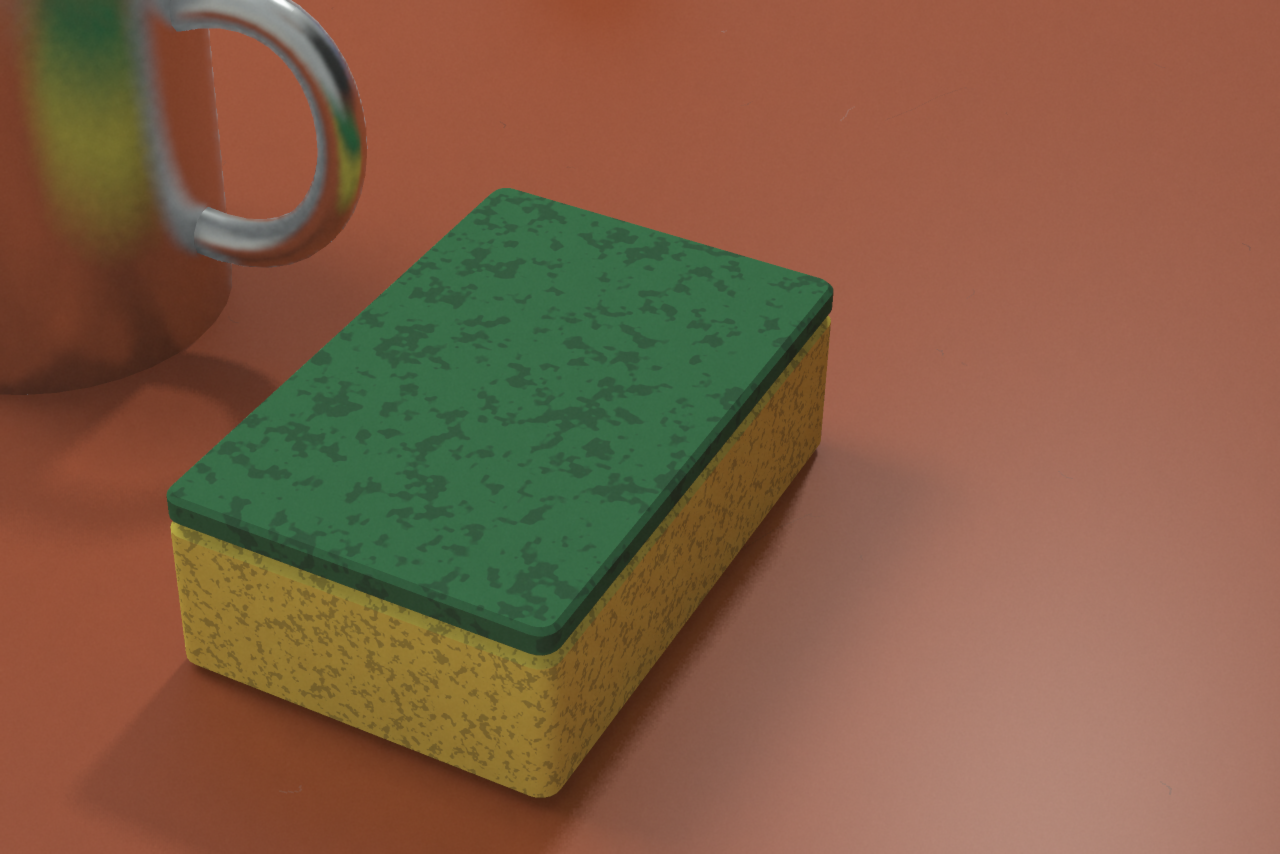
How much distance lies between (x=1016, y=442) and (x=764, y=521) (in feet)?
0.190

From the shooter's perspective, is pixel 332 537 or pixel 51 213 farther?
pixel 51 213

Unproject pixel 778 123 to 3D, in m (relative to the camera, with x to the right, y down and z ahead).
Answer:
(0.034, -0.074, 0.576)

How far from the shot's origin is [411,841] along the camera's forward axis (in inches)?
15.21

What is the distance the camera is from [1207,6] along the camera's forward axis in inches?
24.86

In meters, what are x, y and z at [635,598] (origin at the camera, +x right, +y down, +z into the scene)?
(-0.001, 0.029, 0.399)

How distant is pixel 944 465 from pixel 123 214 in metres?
0.169

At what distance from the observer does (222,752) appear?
1.317 feet

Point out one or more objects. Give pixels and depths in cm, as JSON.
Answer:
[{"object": "mug", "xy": [143, 179], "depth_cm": 46.6}]

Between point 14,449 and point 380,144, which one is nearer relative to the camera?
point 14,449

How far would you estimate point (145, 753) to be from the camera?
1.316 ft

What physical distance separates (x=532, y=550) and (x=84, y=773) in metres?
0.085

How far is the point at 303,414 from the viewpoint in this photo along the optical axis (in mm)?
414

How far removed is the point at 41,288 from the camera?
1.532 ft

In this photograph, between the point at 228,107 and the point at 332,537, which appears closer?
the point at 332,537

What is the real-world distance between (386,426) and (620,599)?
53 mm

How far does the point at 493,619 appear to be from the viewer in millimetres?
373

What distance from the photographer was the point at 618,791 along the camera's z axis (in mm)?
396
